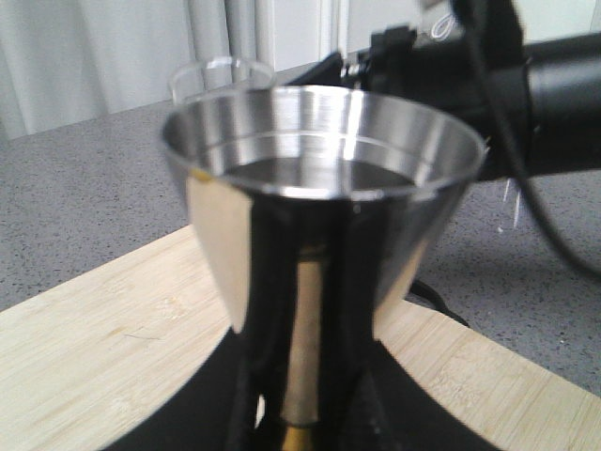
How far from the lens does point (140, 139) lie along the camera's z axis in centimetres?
53.0

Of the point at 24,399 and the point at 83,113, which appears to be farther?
the point at 83,113

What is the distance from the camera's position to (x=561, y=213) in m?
0.384

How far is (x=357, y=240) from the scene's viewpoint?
0.197 feet

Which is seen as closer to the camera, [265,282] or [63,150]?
[265,282]

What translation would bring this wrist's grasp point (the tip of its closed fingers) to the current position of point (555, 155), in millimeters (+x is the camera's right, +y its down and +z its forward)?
(104, -54, 74)

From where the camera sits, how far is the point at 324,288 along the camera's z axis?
65 mm

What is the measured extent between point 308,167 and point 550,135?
0.125 meters

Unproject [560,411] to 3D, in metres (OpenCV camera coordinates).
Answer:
(0.113, 0.090, 0.204)

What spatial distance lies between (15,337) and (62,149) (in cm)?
30.9

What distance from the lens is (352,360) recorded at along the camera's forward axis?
7.6 cm

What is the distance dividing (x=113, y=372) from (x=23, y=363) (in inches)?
1.87

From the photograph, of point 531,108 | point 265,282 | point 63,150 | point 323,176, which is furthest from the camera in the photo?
point 63,150

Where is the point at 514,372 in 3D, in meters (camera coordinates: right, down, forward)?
(0.102, 0.079, 0.223)

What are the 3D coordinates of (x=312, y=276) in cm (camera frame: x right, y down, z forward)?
(0.2, 1.0, 6.3)

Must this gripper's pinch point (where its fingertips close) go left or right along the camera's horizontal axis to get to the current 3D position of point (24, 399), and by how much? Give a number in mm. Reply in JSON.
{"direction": "left", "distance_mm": 126}

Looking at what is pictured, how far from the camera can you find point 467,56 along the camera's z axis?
18.9cm

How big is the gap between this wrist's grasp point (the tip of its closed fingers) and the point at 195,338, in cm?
14.3

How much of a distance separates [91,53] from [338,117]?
22.53 inches

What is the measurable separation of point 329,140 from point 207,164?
3.1 cm

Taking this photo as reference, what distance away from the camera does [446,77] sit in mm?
190

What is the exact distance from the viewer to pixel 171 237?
1.072ft

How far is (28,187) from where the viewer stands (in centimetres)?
43.0

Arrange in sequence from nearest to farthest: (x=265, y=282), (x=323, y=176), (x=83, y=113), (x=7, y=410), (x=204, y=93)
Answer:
1. (x=265, y=282)
2. (x=323, y=176)
3. (x=7, y=410)
4. (x=83, y=113)
5. (x=204, y=93)

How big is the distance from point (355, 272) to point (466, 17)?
0.144 m

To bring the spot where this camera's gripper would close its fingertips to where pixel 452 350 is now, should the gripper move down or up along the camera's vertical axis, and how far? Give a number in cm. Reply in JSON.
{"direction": "down", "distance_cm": 4.0}
